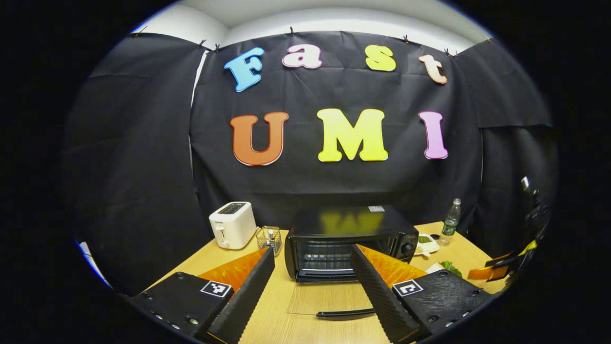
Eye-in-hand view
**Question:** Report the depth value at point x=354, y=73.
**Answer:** 28.9 inches.

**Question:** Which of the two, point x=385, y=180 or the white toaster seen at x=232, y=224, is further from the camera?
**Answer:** Point x=385, y=180.

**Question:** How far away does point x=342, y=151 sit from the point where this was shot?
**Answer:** 30.1 inches.

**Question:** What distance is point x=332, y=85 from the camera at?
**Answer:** 29.9 inches.

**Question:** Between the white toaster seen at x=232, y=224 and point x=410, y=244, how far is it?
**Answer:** 21.1 inches.

